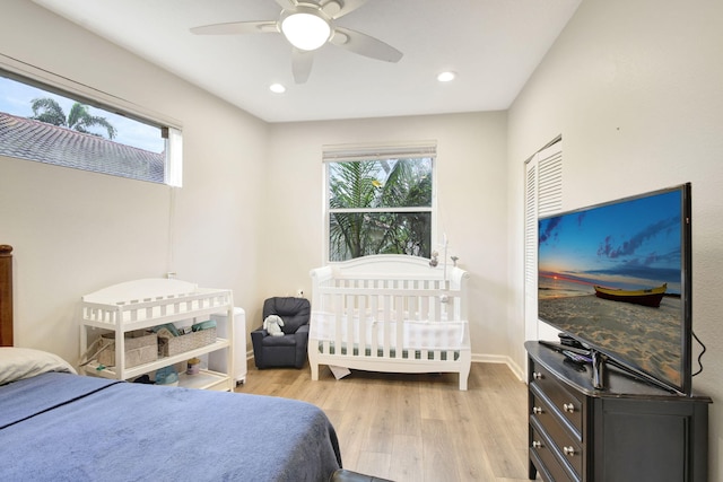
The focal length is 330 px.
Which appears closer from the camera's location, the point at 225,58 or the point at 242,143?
the point at 225,58

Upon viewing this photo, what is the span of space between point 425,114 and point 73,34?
2.84m

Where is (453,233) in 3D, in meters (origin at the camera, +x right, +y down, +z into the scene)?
(0.97, -0.08, 3.47)

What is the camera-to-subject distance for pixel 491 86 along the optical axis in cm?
281

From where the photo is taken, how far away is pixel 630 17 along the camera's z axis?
142cm

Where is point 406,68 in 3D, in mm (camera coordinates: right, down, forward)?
(340, -1317, 2510)

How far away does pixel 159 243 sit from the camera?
2.51 metres

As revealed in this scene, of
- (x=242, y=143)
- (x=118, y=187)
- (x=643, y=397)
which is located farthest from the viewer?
(x=242, y=143)

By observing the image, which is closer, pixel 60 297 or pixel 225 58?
pixel 60 297

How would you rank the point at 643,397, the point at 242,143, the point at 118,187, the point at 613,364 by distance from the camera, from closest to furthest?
1. the point at 643,397
2. the point at 613,364
3. the point at 118,187
4. the point at 242,143

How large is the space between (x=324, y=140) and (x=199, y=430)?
3.16 meters

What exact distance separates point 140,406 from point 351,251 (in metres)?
2.67

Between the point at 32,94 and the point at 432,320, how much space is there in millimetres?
3091

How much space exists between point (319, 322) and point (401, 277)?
101 cm

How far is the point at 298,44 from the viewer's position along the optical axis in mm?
1604

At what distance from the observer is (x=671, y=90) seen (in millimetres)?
1179

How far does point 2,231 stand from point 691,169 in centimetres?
297

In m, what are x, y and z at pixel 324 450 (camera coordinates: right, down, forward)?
(-0.13, 0.77, 1.21)

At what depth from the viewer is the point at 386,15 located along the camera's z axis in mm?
1893

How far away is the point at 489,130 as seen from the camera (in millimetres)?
3404

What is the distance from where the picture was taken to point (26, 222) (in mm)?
1749

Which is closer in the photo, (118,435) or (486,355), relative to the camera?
(118,435)

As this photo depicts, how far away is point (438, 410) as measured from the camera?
2.41m
